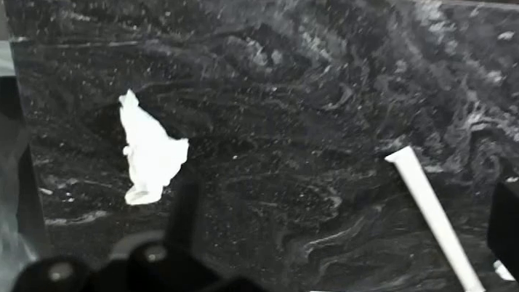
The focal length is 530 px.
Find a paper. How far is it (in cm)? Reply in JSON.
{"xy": [155, 152], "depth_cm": 49.5}
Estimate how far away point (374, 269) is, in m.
0.60
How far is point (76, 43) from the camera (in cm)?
44.2
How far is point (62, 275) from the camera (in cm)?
10.5
